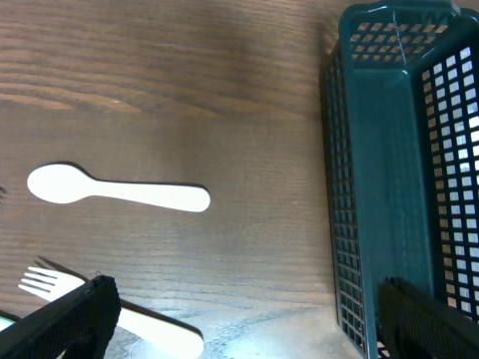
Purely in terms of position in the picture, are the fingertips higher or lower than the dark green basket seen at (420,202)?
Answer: In the picture, the fingertips appear lower than the dark green basket seen at (420,202).
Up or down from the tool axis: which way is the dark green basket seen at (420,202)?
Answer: You'd move down.
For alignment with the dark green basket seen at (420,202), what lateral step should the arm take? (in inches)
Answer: Just about 7.0in right.
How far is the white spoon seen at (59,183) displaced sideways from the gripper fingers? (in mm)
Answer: Just about 165mm left.
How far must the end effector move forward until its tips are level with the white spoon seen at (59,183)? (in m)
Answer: It's 0.185m.
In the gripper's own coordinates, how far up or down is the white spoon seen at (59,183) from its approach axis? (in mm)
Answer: It's 58mm down.
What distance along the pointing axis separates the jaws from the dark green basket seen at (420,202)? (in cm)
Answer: 21.4cm forward.
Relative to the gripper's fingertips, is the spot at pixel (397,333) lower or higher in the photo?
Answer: In the photo, the spot at pixel (397,333) appears lower than the gripper's fingertips.
